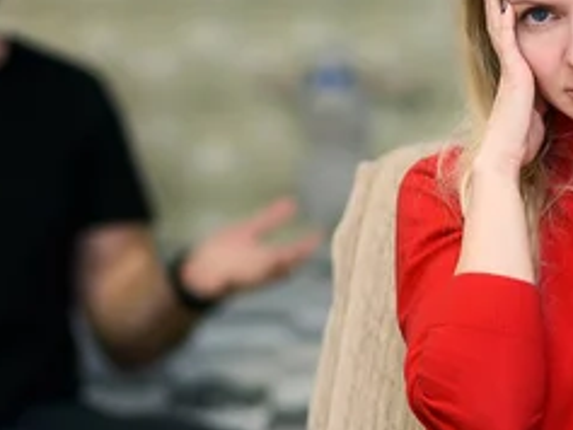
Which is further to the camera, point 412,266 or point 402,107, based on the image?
point 402,107

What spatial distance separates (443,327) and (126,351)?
1.31 m

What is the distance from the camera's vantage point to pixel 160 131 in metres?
3.96

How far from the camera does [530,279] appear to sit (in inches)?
57.6

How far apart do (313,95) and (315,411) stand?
2.18m

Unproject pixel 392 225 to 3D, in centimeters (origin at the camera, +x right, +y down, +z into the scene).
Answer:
(9, 1, 176)

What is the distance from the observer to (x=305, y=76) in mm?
3955

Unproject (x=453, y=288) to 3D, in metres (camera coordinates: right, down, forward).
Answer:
(0.12, 0.05, 1.47)

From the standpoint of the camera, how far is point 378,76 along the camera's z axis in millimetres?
3951

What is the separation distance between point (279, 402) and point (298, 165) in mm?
1096

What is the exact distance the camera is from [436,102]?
4.00m

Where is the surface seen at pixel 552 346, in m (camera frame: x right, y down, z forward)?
(0.19, 0.09, 1.49)

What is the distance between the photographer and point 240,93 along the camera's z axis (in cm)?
398

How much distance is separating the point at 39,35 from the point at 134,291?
4.26 ft

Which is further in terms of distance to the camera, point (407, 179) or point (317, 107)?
point (317, 107)

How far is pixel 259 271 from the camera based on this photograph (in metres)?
2.49

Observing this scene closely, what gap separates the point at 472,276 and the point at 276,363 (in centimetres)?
165

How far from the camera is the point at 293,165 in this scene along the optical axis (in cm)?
399

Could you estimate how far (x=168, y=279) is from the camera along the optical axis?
265cm

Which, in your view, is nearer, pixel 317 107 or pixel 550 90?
pixel 550 90

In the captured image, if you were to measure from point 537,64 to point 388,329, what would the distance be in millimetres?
310
